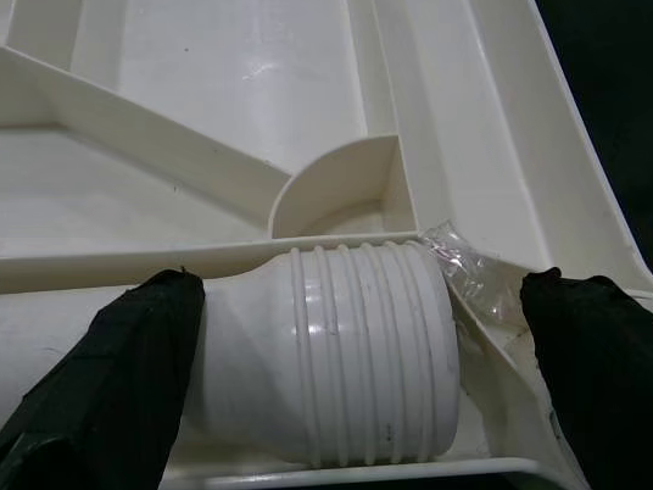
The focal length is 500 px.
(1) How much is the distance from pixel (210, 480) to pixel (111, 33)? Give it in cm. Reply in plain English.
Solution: Roughly 16.9 cm.
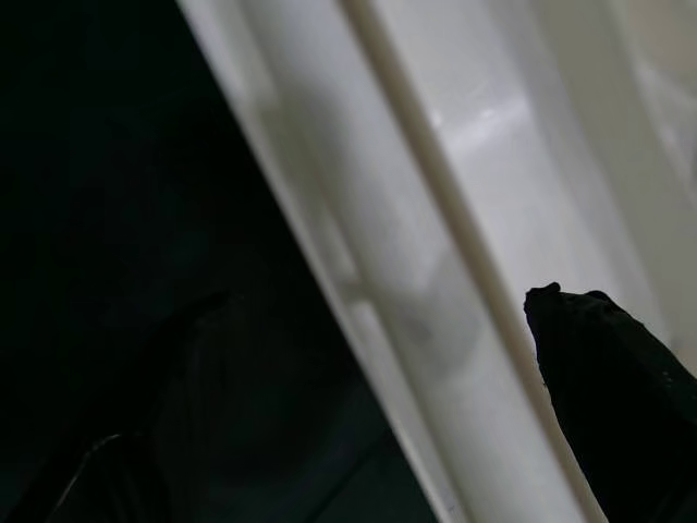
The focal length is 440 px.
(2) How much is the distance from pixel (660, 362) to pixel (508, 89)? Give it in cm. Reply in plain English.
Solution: Roughly 11.5 cm.
